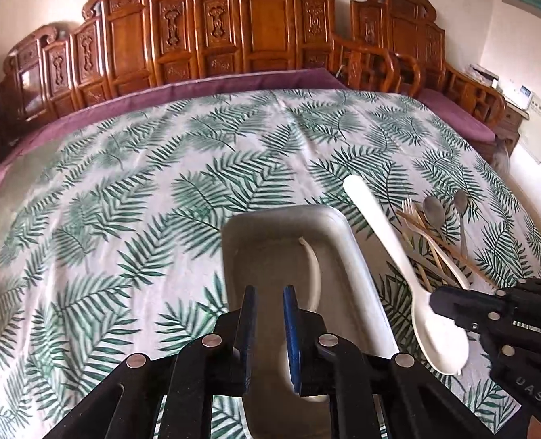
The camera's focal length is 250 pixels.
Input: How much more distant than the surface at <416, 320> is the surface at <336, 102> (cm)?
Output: 42.8
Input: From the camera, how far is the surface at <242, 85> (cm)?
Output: 95.0
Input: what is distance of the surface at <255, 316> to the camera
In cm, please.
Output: 10.0
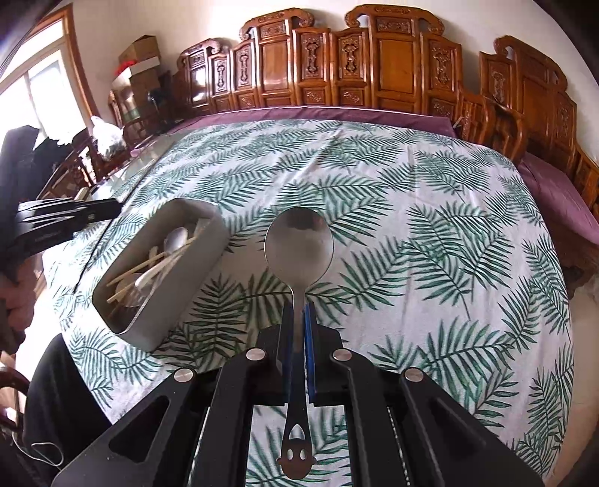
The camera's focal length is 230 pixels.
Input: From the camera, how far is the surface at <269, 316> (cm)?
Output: 23.6
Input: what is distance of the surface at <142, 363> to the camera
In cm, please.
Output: 20.8
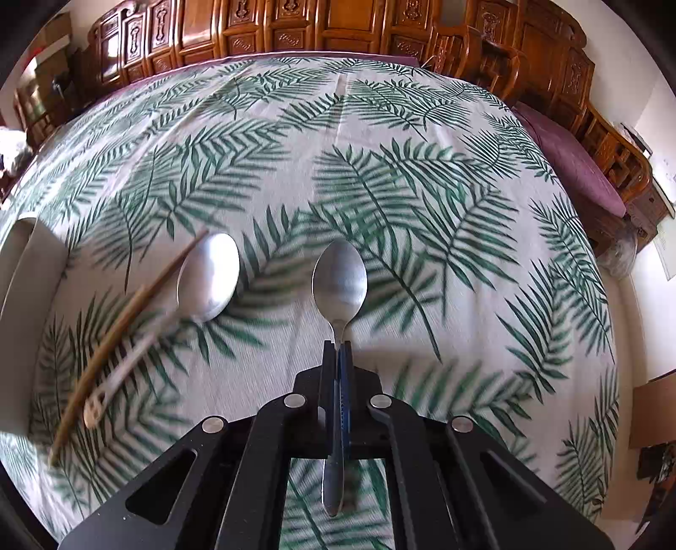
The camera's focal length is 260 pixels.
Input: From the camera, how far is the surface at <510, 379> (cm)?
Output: 12.6
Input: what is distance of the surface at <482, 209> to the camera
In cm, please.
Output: 18.6
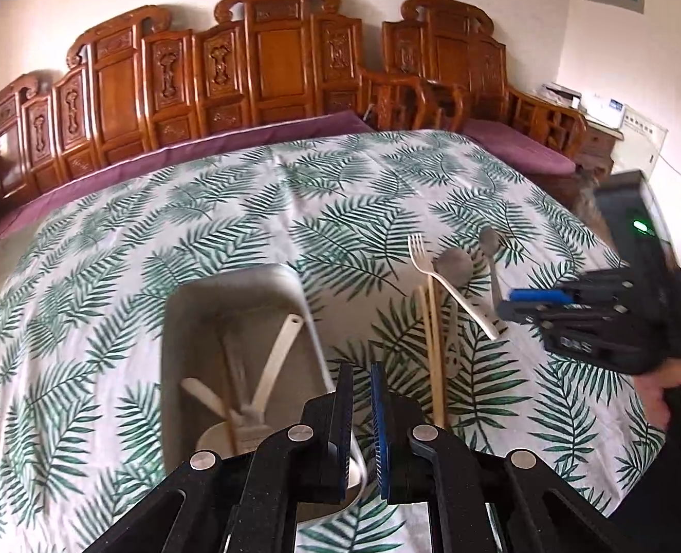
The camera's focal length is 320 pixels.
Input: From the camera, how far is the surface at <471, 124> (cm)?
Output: 119.6
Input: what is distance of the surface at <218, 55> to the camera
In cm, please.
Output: 98.6
